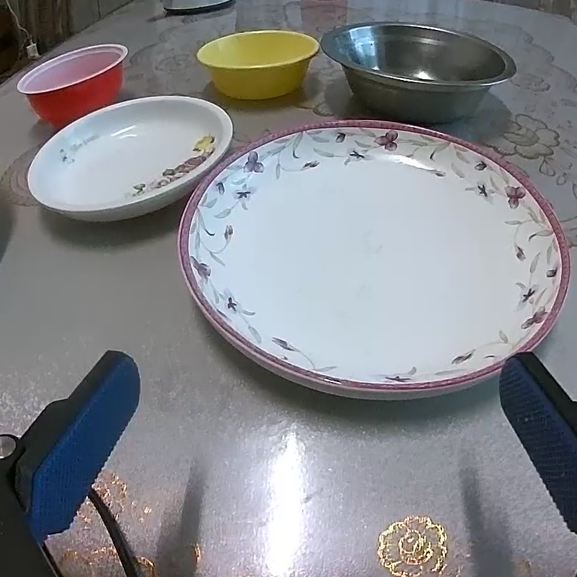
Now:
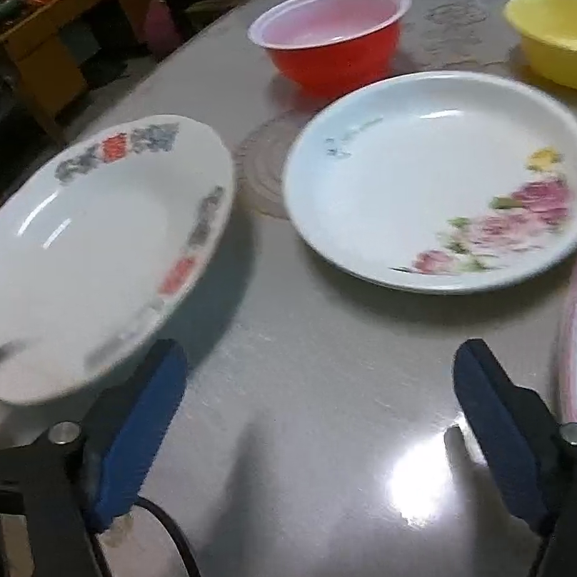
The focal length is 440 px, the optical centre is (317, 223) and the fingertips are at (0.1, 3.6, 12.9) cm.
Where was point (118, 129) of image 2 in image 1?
out of view
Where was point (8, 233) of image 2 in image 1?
out of view
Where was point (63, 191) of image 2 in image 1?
out of view
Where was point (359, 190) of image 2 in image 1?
[80, 181]
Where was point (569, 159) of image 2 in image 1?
[217, 137]
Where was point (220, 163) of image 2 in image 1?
out of view
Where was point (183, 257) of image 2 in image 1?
out of view
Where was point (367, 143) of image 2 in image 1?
[87, 151]
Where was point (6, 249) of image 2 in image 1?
out of view
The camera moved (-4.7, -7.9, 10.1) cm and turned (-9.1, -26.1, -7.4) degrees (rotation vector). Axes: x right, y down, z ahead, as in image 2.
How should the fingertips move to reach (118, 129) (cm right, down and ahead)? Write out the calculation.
Match in image 1: out of view, so can't triangulate
Depth ≈ 28.0 cm
Right of the camera ≈ -13.9 cm
Down from the camera ≈ -6.6 cm
Offset = (right, down, depth) − fingertips = (-13.9, -6.6, 28.0) − (0.1, 3.6, 12.9) = (-14.0, -10.2, 15.1) cm
Between the fingers? no
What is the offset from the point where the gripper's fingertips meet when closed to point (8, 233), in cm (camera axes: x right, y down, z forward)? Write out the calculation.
Match in image 1: out of view, so can't triangulate
Depth ≈ 24.3 cm
Right of the camera ≈ -20.9 cm
Down from the camera ≈ 0.6 cm
Offset = (right, down, depth) − fingertips = (-20.9, 0.6, 24.3) − (0.1, 3.6, 12.9) = (-21.0, -3.0, 11.4) cm
Between the fingers? no
